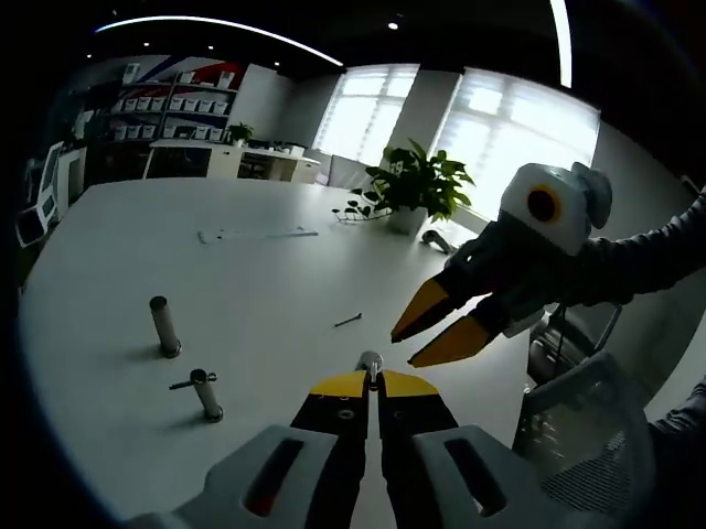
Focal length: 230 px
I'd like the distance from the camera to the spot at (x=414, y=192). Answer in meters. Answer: 0.78 m
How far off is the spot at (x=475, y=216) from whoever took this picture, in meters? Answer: 2.27 m
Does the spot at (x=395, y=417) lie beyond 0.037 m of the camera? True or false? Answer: True
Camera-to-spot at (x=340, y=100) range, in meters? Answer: 3.43 m
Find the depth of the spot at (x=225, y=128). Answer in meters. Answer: 3.54 m
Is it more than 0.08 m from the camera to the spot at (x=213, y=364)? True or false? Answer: True
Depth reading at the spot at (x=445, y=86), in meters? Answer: 2.16 m
